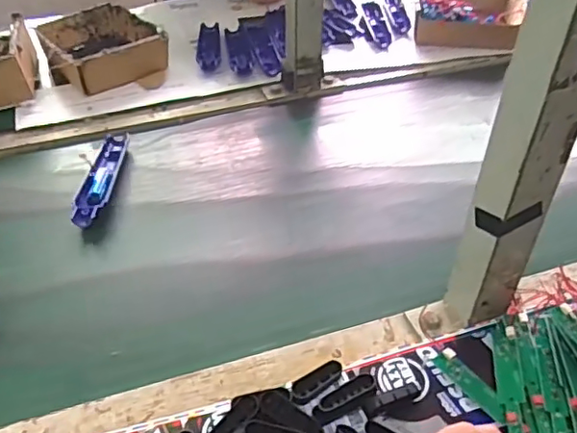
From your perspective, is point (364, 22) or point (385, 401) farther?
point (364, 22)

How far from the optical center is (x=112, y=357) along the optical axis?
20.34 inches

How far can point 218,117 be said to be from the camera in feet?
2.67

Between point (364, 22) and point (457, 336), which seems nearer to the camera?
point (457, 336)

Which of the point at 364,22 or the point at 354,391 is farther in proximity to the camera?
the point at 364,22

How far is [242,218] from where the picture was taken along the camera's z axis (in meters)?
0.65

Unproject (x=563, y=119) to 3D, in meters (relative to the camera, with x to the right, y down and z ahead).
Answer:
(0.181, -0.064, 0.388)

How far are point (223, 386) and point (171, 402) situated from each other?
0.04m

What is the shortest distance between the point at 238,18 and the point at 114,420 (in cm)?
79.4

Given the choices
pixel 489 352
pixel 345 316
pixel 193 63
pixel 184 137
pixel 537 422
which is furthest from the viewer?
pixel 193 63

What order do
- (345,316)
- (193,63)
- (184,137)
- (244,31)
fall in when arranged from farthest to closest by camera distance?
(244,31) > (193,63) > (184,137) > (345,316)

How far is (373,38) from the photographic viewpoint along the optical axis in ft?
3.23

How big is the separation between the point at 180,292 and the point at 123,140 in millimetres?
285

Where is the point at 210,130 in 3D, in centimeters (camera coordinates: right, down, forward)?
(-10.8, -11.9, 79.1)

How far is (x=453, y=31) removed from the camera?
3.086 feet

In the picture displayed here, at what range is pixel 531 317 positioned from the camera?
1.664 ft

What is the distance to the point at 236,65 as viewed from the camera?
892 mm

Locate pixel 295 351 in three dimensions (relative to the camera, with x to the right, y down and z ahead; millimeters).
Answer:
(6, 119, 510)

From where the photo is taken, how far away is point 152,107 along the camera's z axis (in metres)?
0.83

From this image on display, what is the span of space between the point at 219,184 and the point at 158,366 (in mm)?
257

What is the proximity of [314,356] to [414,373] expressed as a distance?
86 millimetres

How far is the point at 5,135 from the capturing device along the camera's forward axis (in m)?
0.77

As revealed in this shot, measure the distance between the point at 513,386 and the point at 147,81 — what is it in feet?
2.19
